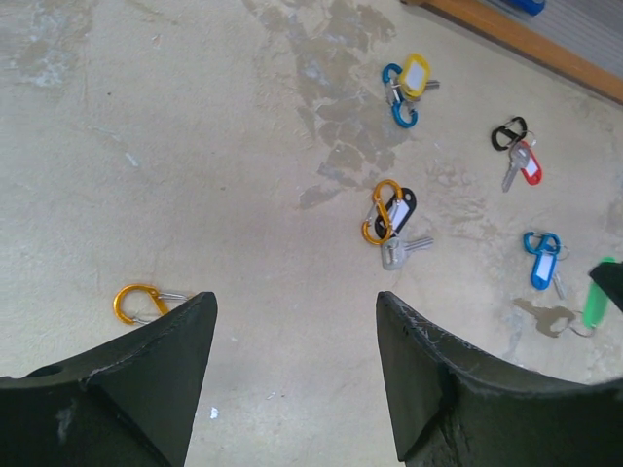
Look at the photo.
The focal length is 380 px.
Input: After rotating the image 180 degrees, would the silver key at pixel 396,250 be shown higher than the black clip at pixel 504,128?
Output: Yes.
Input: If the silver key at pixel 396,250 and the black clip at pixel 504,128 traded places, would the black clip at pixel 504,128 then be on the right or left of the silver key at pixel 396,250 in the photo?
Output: Left.
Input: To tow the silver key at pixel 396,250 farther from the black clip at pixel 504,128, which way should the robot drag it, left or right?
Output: Left.
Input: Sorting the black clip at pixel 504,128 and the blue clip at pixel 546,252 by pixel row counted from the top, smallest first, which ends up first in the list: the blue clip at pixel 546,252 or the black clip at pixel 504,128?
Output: The black clip.
